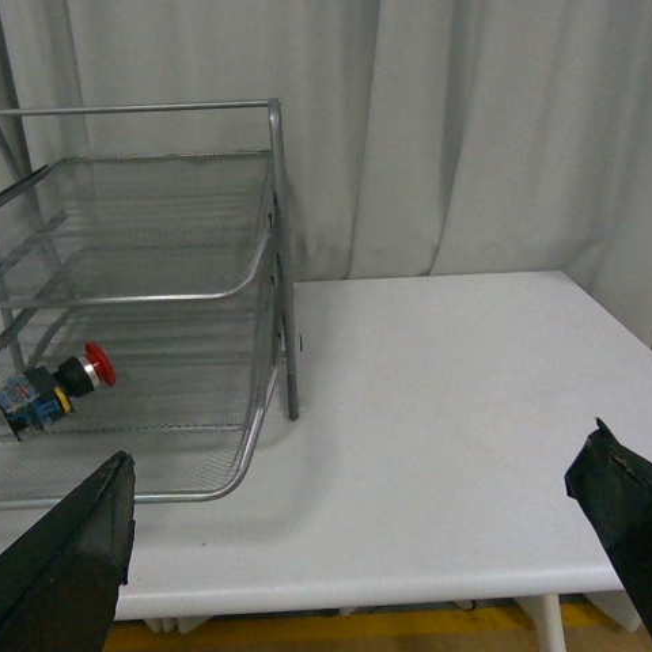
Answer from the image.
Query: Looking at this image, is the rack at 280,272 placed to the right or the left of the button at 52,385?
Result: right
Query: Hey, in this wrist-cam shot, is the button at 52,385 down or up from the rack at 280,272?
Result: down
